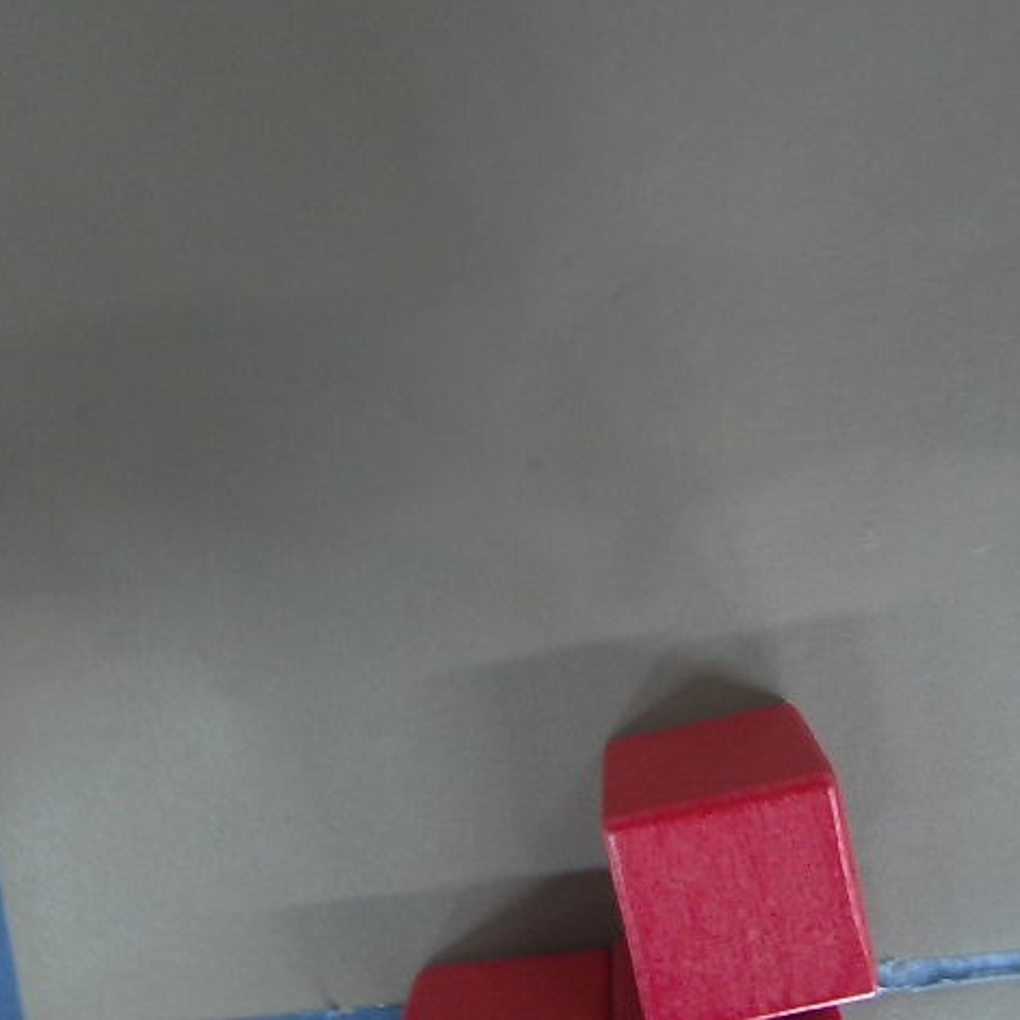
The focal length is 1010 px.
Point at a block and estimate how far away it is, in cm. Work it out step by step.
Position in the image: (726, 834)
Endpoints: (617, 893), (849, 846)
Apparent size = √((849 − 617)² + (893 − 846)²) = 237 px
True size ≈ 4.7 cm
Distance from the camera = focal length × true size / apparent size = 1010 × 4.7 / 237 = 20.0 cm
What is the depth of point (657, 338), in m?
0.25
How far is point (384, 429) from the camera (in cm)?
24.9
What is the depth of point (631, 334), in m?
0.25
